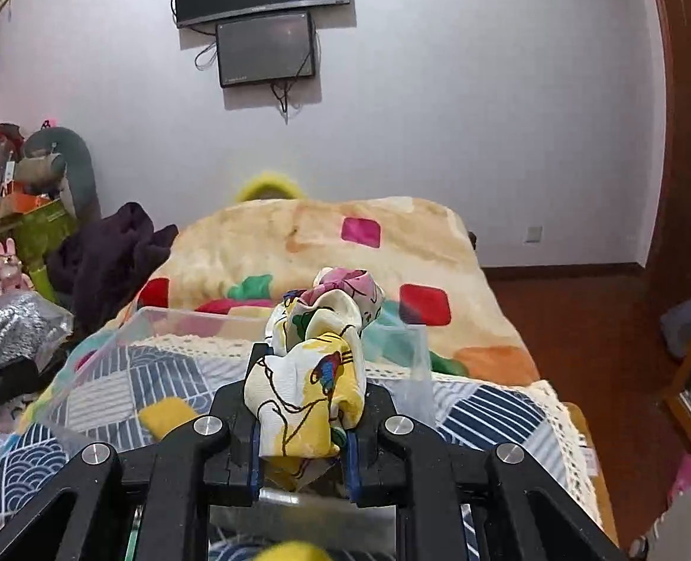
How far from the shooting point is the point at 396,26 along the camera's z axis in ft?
4.00

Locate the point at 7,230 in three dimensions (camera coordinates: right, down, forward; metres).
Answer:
(-1.444, -0.207, 1.062)

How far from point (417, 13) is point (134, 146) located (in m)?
1.39

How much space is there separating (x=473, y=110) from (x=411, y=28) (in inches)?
17.07

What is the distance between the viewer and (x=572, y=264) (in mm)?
1730

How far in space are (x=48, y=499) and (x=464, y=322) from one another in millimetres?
550

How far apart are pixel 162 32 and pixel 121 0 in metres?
0.32

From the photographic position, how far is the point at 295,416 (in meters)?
0.09

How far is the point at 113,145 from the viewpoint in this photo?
1396 mm

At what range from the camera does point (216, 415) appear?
88 millimetres

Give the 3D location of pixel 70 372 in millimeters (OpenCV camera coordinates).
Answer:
(-486, 174, 506)

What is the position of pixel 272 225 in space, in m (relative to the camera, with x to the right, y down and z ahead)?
(-0.159, -0.122, 0.790)

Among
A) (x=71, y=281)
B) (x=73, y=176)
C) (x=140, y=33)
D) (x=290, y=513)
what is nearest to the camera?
(x=290, y=513)

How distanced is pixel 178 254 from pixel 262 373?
2.434 ft

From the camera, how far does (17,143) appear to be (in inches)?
47.77

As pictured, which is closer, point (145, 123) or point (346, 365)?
point (346, 365)

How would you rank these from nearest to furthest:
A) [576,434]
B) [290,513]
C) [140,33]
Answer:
[290,513], [576,434], [140,33]

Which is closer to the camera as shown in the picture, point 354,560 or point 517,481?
point 517,481

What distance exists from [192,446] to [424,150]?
1.56 meters

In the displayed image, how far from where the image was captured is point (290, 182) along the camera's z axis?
152.5 centimetres

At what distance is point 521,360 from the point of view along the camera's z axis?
462 millimetres

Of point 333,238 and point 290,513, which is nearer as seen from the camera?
point 290,513

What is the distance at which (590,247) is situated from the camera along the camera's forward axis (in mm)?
1683
